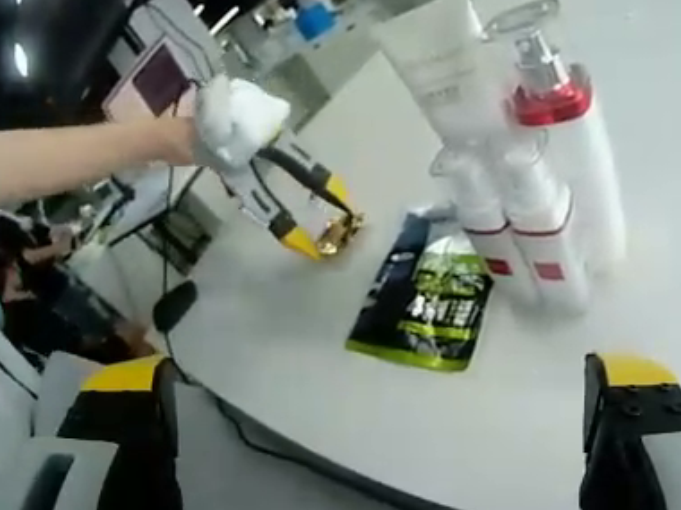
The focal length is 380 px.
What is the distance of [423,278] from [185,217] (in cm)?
202.2

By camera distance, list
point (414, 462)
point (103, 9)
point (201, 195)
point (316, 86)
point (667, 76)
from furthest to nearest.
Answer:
1. point (316, 86)
2. point (201, 195)
3. point (103, 9)
4. point (667, 76)
5. point (414, 462)

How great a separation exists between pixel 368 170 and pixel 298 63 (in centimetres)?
320.4

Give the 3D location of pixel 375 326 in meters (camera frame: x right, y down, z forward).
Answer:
(0.027, 0.058, 0.301)

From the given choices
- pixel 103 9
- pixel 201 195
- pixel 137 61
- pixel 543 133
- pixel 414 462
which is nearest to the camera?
pixel 543 133

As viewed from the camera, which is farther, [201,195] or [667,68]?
[201,195]

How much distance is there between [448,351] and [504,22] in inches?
7.96

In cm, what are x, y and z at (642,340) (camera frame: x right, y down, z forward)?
(16.4, 5.6, 15.9)

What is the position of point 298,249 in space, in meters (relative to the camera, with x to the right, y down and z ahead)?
(-0.044, -0.005, 0.393)

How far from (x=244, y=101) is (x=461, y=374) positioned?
26.8cm

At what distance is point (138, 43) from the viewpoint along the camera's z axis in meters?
0.71

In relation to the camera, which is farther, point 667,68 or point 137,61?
point 137,61

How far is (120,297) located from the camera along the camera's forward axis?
171.3cm

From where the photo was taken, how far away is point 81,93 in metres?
0.72

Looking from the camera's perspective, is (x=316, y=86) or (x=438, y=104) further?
(x=316, y=86)

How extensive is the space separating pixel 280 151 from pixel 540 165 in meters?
0.29

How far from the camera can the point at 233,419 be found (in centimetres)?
33.3

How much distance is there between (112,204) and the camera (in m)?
1.39

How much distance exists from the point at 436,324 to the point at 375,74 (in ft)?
2.53

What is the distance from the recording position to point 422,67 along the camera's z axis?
6.70 inches

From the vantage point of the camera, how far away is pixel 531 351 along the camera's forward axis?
20.6cm

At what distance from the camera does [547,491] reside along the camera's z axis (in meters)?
0.14

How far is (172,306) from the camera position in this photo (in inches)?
22.42
